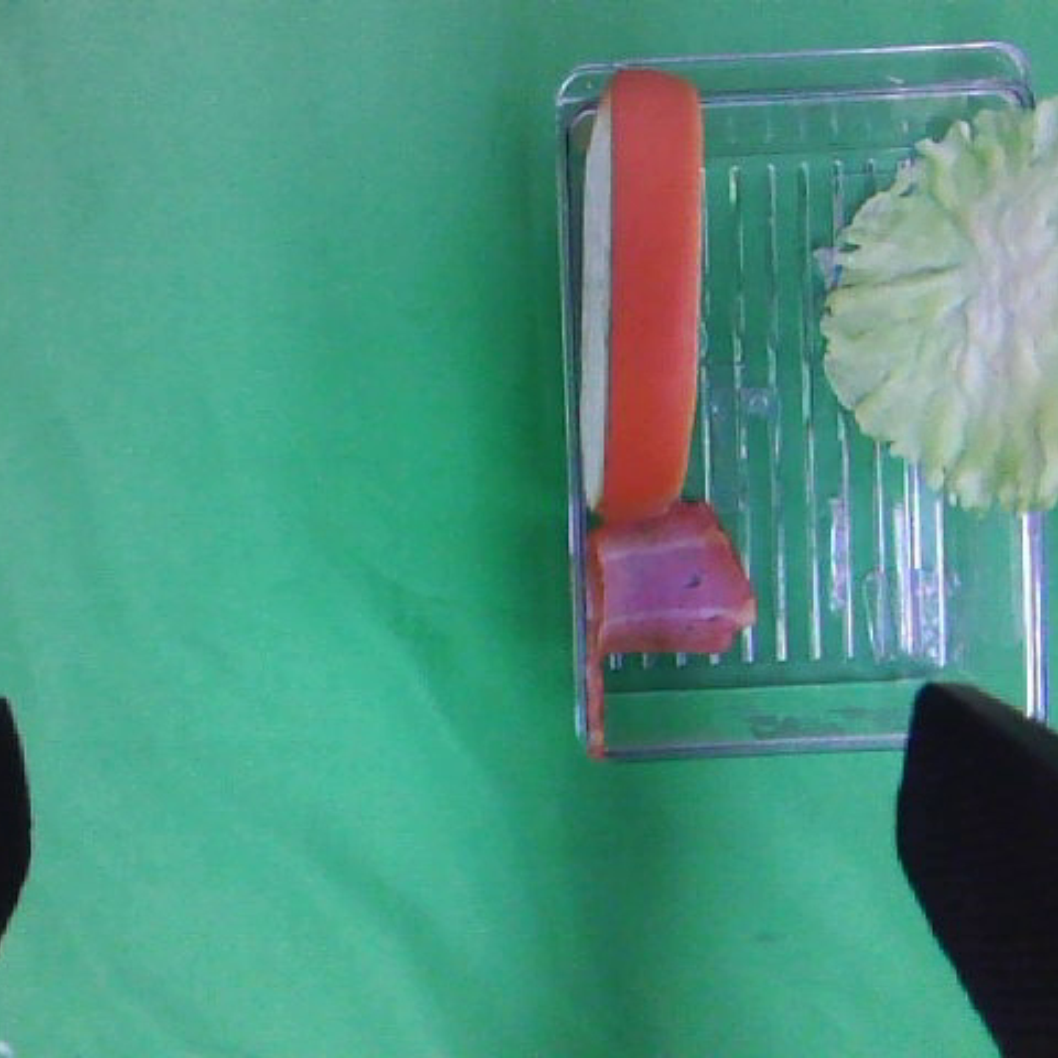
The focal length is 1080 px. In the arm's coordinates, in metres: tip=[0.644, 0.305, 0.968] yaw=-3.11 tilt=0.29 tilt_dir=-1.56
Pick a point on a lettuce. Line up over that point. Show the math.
Lettuce: at (988, 320)
Going straight down, the gripper lands at: (442, 521)
Offset right in the picture ≈ 0.161 m
Offset up in the picture ≈ 0.066 m
Picture right, in the arm's axes = (cos(yaw), sin(yaw)) = (cos(-3.11), sin(-3.11)) = (-1.000, -0.032)
Picture up, in the arm's axes = (-sin(yaw), cos(yaw)) = (0.032, -1.000)
Move = offset right × picture right + offset up × picture up = 0.161 × (-1.000, -0.032) + 0.066 × (0.032, -1.000) = (-0.159, -0.071) m
Goal = tip + move = (0.644, 0.305) + (-0.159, -0.071) = (0.485, 0.234) m
Length of the move = √((-0.159)² + (-0.071)²) = 0.174 m
Lined up before moving (within 0.02 m)? 0.174 ≥ 0.02, so no
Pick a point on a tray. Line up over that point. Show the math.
Tray: at (891, 589)
Going straight down, the gripper lands at: (442, 521)
Offset right in the picture ≈ 0.148 m
Offset up in the picture ≈ -0.020 m
Picture right, in the arm's axes = (cos(yaw), sin(yaw)) = (cos(-3.11), sin(-3.11)) = (-1.000, -0.032)
Picture up, in the arm's axes = (-sin(yaw), cos(yaw)) = (0.032, -1.000)
Move = offset right × picture right + offset up × picture up = 0.148 × (-1.000, -0.032) + (-0.020) × (0.032, -1.000) = (-0.149, 0.015) m
Goal = tip + move = (0.644, 0.305) + (-0.149, 0.015) = (0.495, 0.320) m
Length of the move = √((-0.149)² + 0.015²) = 0.150 m
Lined up before moving (within 0.02 m)? 0.150 ≥ 0.02, so no
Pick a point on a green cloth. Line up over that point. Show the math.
Green cloth: at (162, 402)
Going straight down, the gripper lands at: (442, 521)
Offset right in the picture ≈ -0.092 m
Offset up in the picture ≈ 0.037 m
Picture right, in the arm's axes = (cos(yaw), sin(yaw)) = (cos(-3.11), sin(-3.11)) = (-1.000, -0.032)
Picture up, in the arm's axes = (-sin(yaw), cos(yaw)) = (0.032, -1.000)
Move = offset right × picture right + offset up × picture up = -0.092 × (-1.000, -0.032) + 0.037 × (0.032, -1.000) = (0.093, -0.034) m
Goal = tip + move = (0.644, 0.305) + (0.093, -0.034) = (0.737, 0.271) m
Length of the move = √(0.093² + (-0.034)²) = 0.099 m
Lined up before moving (within 0.02 m)? 0.099 ≥ 0.02, so no
